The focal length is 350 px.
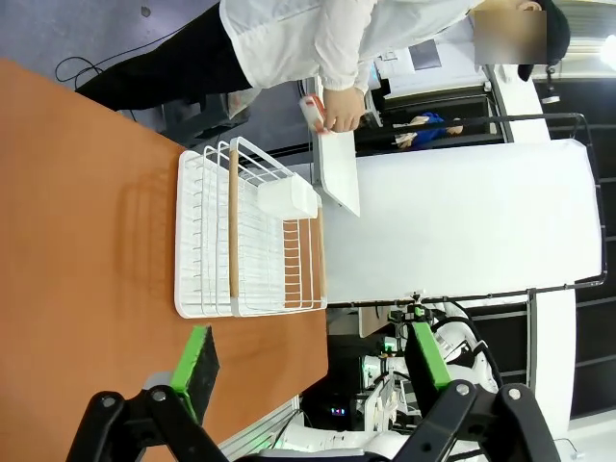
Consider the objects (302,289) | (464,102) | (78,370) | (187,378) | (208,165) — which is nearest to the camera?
(187,378)

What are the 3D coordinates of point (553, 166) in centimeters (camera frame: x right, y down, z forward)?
(135.7, -38.8, 156.0)

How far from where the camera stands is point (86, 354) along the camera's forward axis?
382 mm

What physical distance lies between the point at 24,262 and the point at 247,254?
524mm

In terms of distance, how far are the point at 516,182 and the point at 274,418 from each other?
163.1 centimetres

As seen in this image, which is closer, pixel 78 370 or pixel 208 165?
pixel 78 370

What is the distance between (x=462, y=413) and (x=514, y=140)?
14.718ft

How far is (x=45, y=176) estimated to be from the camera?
1.157 ft

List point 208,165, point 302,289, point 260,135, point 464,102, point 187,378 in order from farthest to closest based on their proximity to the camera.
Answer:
1. point 464,102
2. point 260,135
3. point 302,289
4. point 208,165
5. point 187,378

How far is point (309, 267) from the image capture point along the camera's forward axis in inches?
45.67

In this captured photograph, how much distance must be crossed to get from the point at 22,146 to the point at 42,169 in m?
0.043

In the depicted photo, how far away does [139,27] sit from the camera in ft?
4.645

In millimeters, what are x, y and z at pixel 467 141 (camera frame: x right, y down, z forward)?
(1869, -1103, 3689)

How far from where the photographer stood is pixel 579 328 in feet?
10.652

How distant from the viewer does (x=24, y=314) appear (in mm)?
306

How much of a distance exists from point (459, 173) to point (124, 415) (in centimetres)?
191.4

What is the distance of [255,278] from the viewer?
0.829 m

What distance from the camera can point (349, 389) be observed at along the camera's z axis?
2.043m

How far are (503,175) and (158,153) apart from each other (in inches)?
68.08

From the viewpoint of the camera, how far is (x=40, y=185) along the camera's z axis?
34.6cm

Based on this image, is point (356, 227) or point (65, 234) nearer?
point (65, 234)

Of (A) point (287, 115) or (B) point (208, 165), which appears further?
(A) point (287, 115)

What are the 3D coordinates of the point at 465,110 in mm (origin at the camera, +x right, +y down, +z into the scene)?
(2157, -1721, 4221)
